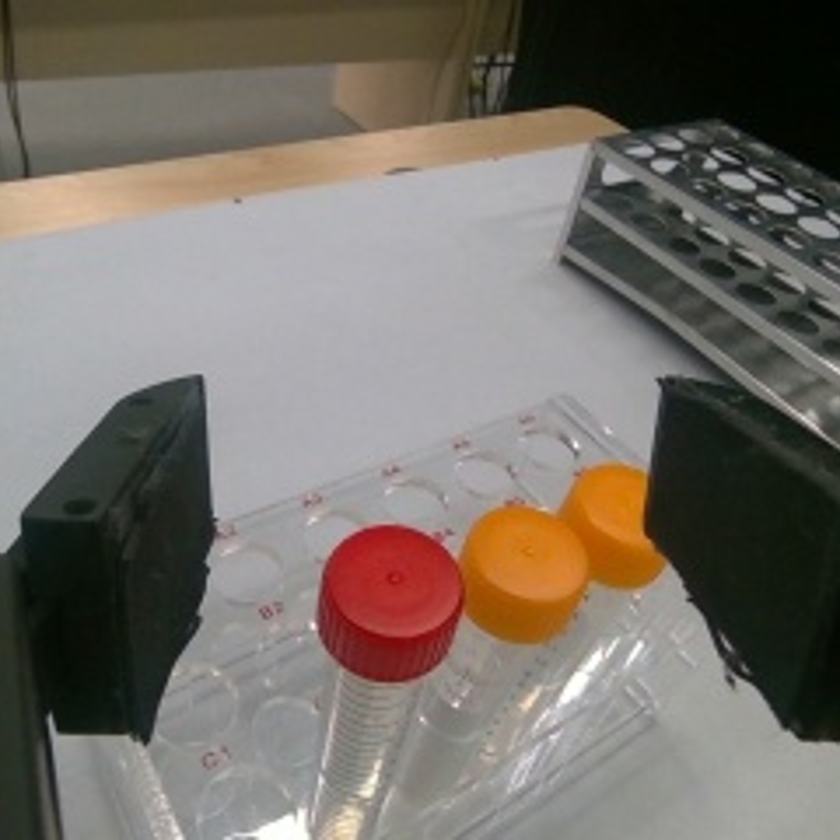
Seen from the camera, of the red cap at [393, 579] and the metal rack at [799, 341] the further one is the metal rack.
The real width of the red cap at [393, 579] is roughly 2.0 cm.
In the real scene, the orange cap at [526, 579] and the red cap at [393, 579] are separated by 2.4 cm, point to point.
